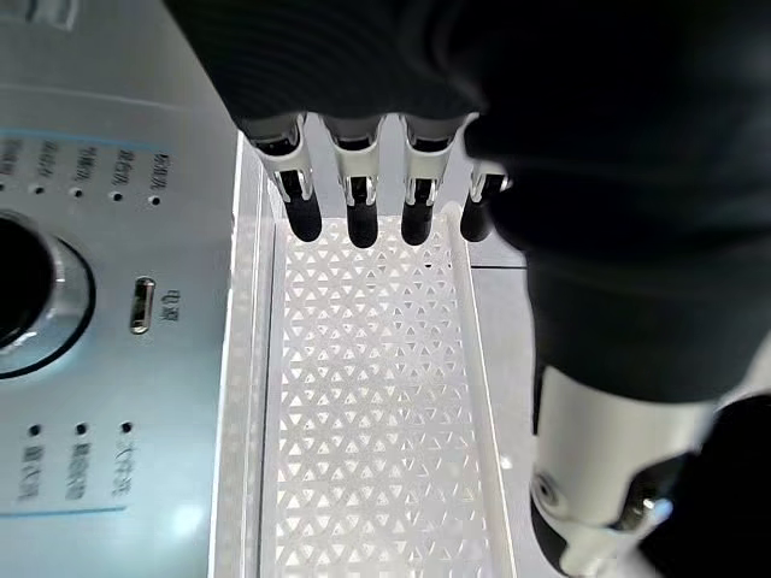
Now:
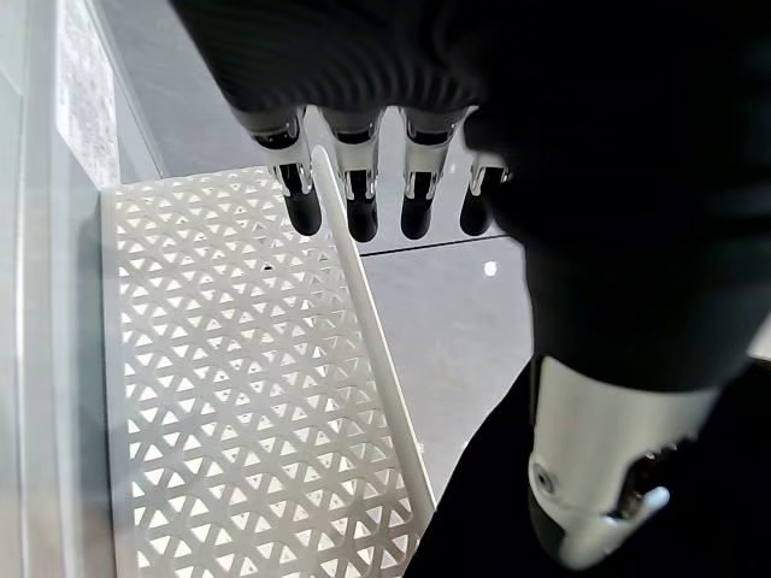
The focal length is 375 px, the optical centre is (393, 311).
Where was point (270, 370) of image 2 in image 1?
[385, 404]
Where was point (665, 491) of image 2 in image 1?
on the gripper
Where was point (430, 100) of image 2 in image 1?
on the gripper
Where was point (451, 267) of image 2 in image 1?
hidden
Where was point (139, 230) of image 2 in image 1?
[302, 263]
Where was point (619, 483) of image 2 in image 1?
on the gripper
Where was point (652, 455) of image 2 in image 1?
on the gripper
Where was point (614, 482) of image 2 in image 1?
on the gripper
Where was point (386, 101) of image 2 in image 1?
on the gripper
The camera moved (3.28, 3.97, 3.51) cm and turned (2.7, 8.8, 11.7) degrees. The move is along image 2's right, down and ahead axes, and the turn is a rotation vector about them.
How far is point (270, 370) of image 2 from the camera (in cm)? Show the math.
In image 1: (385, 404)
Lens distortion: small
With the camera's turn undone = (385, 404) rotated by (-2.7, -8.8, -11.7) degrees = (348, 430)
Disparity in x = 348 − 270 = 78 px
Pixels from centre = 348 − 393 = -45 px
Depth = (focal length × move right − pixels from centre × move ahead) / disparity = (375 × 3.28 − (-45) × 3.51) / 78 = (1230 − (-157.95)) / 78 = 1387.95 / 78 = 17.8 cm
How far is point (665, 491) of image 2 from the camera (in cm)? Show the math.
In image 1: it moves with the camera, so can't triangulate
Depth by eye ≈ 7.1 cm
